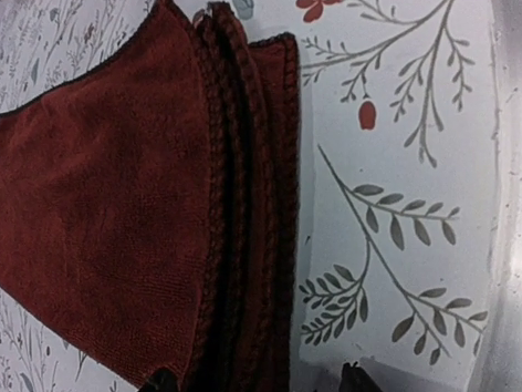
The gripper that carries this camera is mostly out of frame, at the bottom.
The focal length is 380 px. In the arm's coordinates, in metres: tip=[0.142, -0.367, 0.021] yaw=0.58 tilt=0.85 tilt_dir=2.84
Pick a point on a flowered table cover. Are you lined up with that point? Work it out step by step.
Flowered table cover: pixel (388, 17)
Spot straight below the gripper: (285, 374)
Offset right in the picture ≈ 0.037 m
Offset up in the picture ≈ 0.105 m
Picture right, in the arm's axes = (cos(yaw), sin(yaw)) = (cos(0.58), sin(0.58)) = (0.836, 0.548)
Picture up, in the arm's axes = (-sin(yaw), cos(yaw)) = (-0.548, 0.836)
Move = offset right * picture right + offset up * picture up = 0.037 * (0.836, 0.548) + 0.105 * (-0.548, 0.836) = (-0.027, 0.108) m
Goal = tip + move = (0.142, -0.367) + (-0.027, 0.108) = (0.115, -0.259) m
Distance to move = sqrt((-0.027)^2 + 0.108^2) = 0.111 m
Lined up (within 0.02 m)? 0.111 >= 0.02, so no
